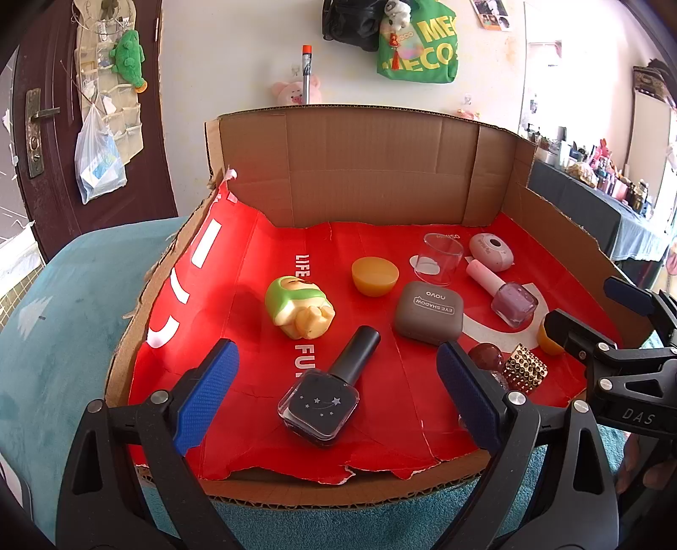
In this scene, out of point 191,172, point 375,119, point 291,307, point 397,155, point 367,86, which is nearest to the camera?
point 291,307

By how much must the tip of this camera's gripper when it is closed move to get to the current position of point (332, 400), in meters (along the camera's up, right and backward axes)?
(-0.030, -0.002, 0.013)

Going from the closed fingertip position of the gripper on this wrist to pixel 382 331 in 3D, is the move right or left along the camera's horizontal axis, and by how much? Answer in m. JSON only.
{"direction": "right", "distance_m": 0.032}

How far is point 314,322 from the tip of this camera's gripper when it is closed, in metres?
0.027

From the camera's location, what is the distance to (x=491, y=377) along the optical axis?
7.6 cm

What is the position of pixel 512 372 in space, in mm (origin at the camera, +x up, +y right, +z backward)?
(-65, 112, -130)

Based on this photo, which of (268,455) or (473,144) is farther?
(473,144)

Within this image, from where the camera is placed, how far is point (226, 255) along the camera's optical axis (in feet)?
0.661

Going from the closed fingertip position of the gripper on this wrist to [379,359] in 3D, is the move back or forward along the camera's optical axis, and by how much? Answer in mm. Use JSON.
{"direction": "forward", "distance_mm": 28}

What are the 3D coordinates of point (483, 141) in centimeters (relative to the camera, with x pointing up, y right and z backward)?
(15.0, 17.1, -24.2)

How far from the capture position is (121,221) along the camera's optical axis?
732 mm

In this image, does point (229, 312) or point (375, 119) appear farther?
point (375, 119)

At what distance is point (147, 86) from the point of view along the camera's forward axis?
2.232 ft

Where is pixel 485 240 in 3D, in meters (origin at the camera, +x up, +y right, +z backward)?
(0.031, 0.158, -0.245)

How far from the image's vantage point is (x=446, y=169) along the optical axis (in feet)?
0.871

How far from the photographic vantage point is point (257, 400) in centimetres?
13.1

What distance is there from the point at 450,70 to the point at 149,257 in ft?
3.629

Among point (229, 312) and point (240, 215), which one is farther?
point (240, 215)

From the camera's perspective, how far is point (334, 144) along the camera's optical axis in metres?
0.240

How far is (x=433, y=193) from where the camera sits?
0.928ft

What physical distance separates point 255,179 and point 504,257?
10.68 inches

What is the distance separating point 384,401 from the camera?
0.136 m

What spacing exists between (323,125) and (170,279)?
0.636 feet

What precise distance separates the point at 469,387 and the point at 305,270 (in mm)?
177

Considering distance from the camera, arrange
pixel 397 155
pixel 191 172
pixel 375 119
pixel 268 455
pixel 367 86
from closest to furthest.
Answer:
pixel 268 455 < pixel 375 119 < pixel 397 155 < pixel 367 86 < pixel 191 172

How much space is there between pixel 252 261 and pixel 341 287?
79mm

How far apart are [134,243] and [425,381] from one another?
37.0 cm
